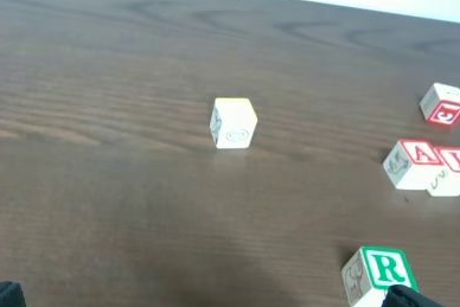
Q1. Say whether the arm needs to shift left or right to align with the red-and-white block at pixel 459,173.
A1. right

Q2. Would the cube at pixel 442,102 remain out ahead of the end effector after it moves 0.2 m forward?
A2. Yes

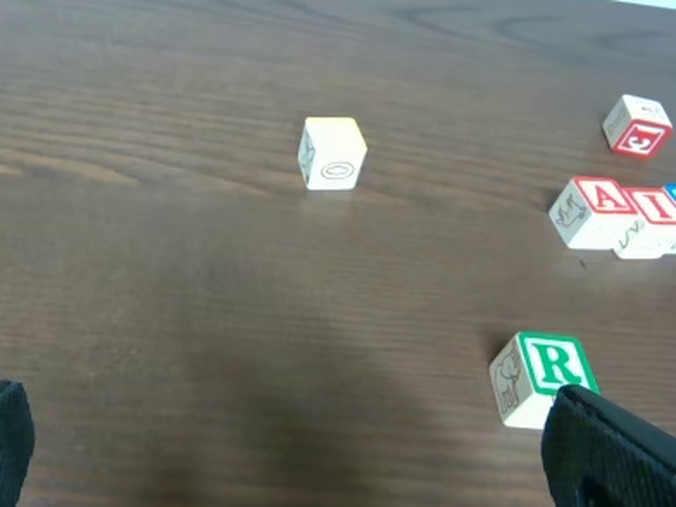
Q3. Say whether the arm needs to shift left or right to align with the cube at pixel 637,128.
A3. right

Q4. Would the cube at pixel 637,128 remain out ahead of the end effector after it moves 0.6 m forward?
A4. No

